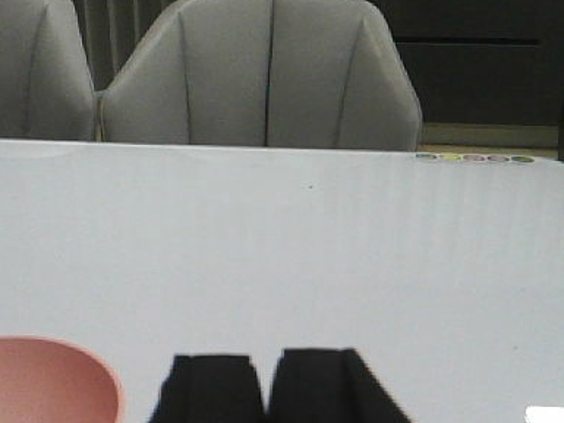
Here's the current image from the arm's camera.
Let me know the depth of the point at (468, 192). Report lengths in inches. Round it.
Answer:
around 30 inches
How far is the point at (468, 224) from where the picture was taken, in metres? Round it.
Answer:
around 0.68 metres
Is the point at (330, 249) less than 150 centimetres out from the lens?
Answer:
yes
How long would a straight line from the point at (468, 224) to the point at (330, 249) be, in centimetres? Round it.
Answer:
around 15 centimetres
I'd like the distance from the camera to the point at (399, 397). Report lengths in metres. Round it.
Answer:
around 0.43 metres
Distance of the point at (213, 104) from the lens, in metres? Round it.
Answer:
around 1.14 metres
